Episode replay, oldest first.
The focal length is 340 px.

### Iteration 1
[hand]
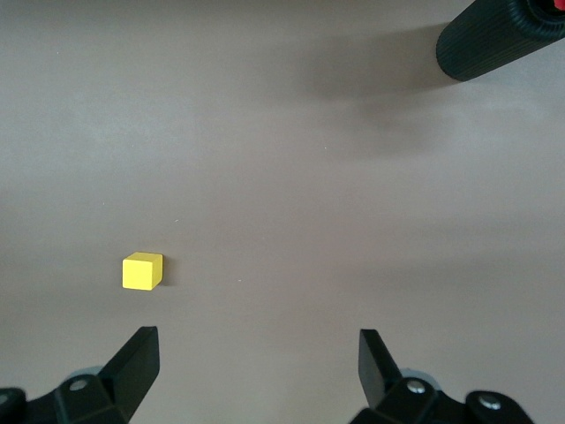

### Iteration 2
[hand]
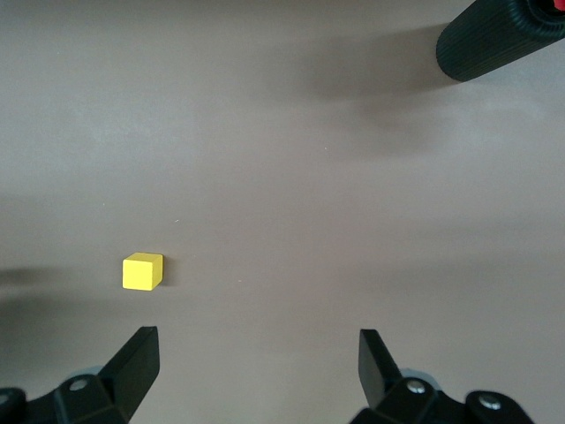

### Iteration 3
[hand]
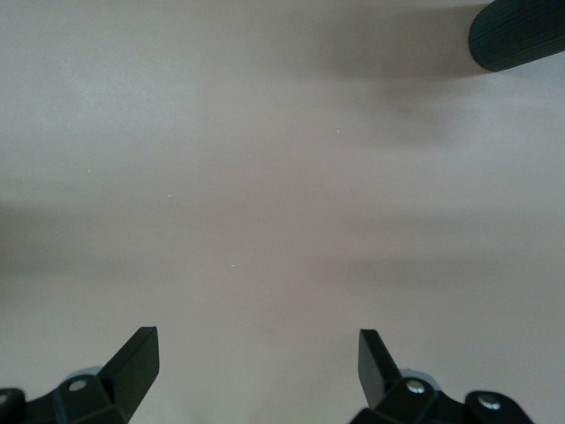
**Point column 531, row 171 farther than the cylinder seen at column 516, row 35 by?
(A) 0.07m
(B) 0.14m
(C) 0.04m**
(B) 0.14m

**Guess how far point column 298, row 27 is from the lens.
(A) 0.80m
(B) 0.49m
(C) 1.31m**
(B) 0.49m

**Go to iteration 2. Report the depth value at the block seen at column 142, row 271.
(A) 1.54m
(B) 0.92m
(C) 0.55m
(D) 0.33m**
(C) 0.55m

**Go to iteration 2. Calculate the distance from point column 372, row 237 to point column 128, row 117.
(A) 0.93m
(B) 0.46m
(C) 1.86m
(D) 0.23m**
(B) 0.46m

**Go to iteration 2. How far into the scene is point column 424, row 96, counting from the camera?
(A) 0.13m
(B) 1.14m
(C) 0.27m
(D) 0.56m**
(D) 0.56m

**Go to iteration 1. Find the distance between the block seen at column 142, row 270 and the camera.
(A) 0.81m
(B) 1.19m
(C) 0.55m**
(C) 0.55m

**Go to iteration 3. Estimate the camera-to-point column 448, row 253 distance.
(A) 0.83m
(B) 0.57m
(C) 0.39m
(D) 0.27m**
(B) 0.57m

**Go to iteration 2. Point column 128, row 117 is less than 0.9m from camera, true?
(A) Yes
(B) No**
(A) Yes

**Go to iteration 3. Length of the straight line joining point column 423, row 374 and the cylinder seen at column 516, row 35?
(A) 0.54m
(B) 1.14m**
(A) 0.54m

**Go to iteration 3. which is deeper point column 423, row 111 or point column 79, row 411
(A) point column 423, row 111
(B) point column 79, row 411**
(A) point column 423, row 111

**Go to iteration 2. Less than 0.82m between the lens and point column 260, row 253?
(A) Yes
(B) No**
(A) Yes

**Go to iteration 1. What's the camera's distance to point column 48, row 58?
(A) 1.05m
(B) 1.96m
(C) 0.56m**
(C) 0.56m

